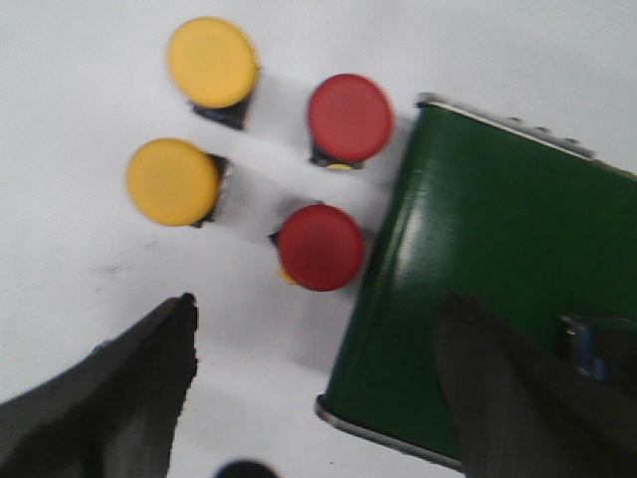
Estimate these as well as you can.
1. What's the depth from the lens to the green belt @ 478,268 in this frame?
~22.3cm
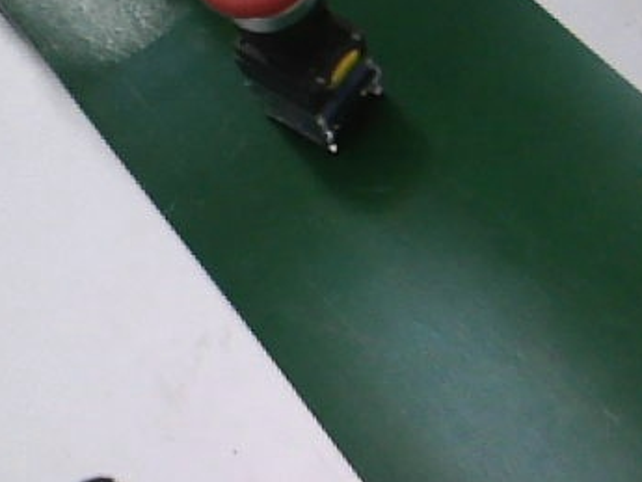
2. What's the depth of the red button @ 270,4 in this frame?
~25.1cm
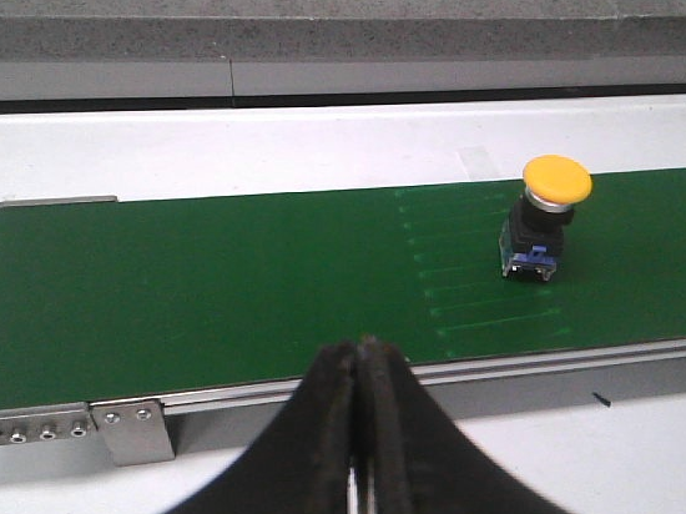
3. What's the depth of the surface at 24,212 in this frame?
~40.1cm
